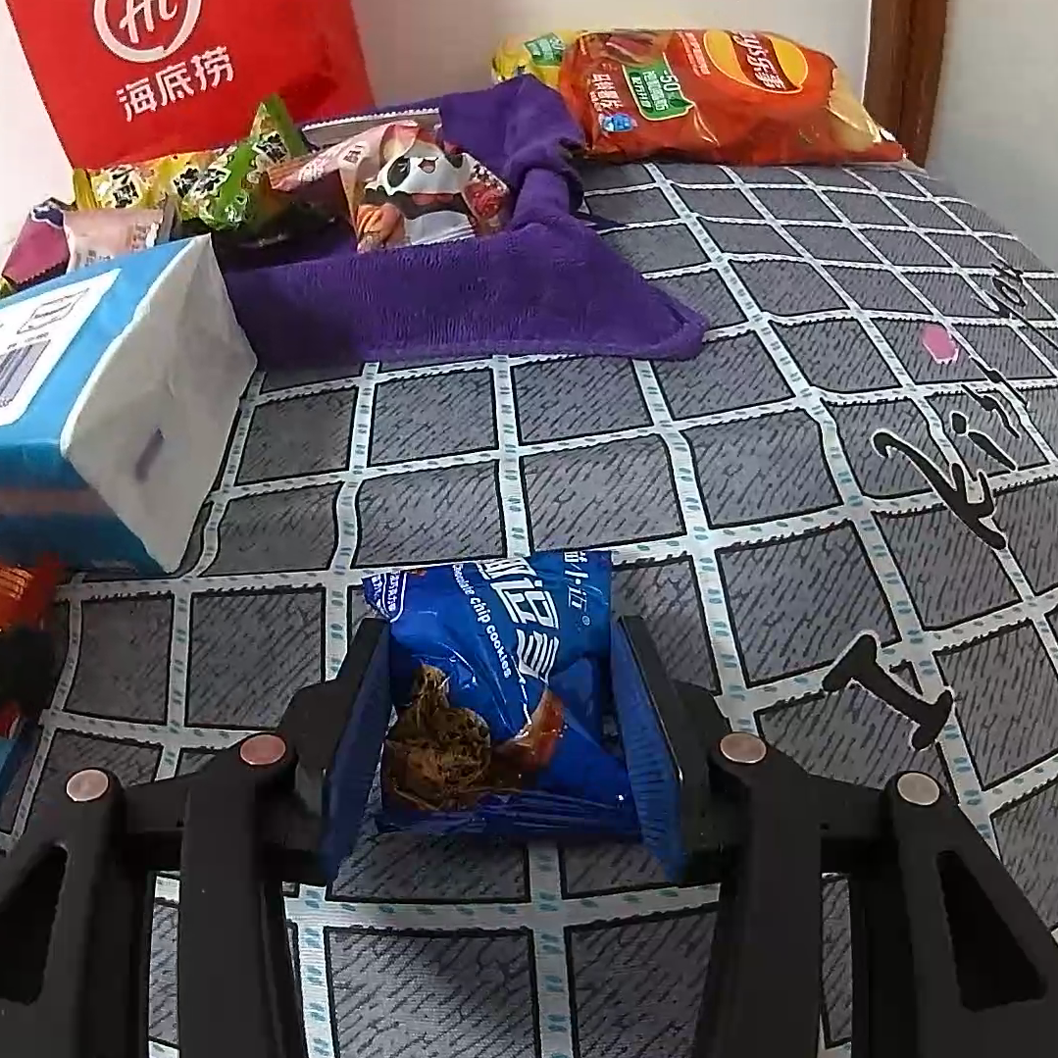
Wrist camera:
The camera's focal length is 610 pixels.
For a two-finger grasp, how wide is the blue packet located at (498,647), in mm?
around 40 mm
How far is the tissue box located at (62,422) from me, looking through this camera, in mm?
around 110 mm
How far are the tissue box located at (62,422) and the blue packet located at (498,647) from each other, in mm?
around 108 mm
